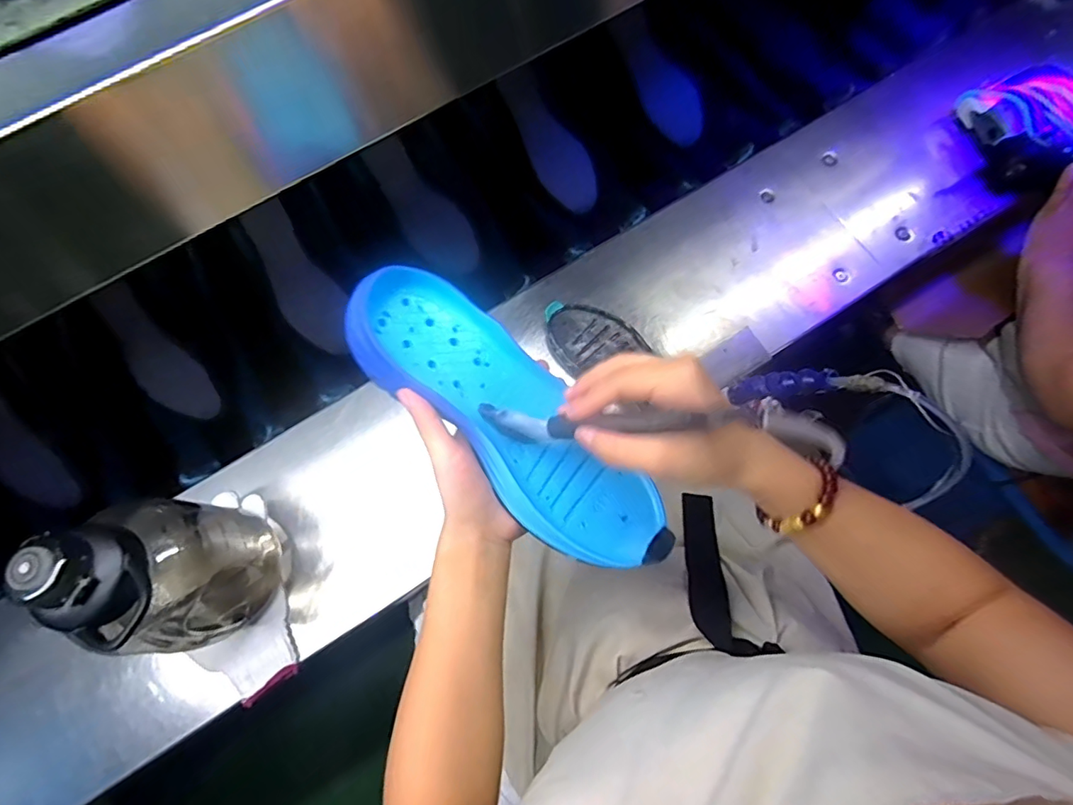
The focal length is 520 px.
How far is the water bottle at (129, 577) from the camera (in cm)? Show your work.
Edges: (3, 578), (290, 568)
Real span ≈ 26.1 cm
Apparent span = √((290 - 3)² + (578 - 568)²) = 287 px
Distance from the camera = focal length · real span / apparent span = 520 · 26.1 / 287 = 47.3 cm
